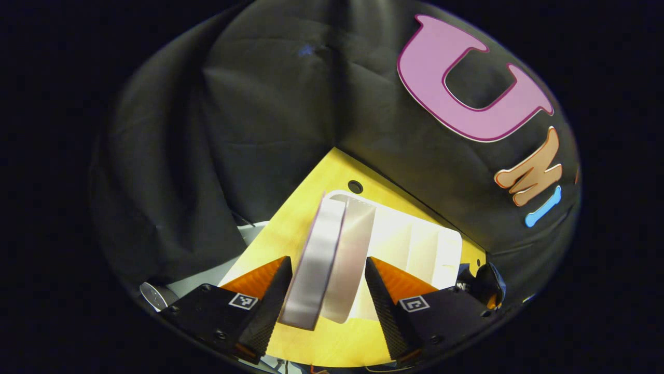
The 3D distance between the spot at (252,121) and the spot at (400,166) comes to 443 mm.
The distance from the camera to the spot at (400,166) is 456 mm.
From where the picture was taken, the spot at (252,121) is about 380 mm away.
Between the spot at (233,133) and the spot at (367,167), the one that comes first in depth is the spot at (233,133).
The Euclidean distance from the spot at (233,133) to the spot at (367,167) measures 447 mm.
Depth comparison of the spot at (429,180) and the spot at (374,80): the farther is the spot at (429,180).
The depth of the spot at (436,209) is 527 mm.
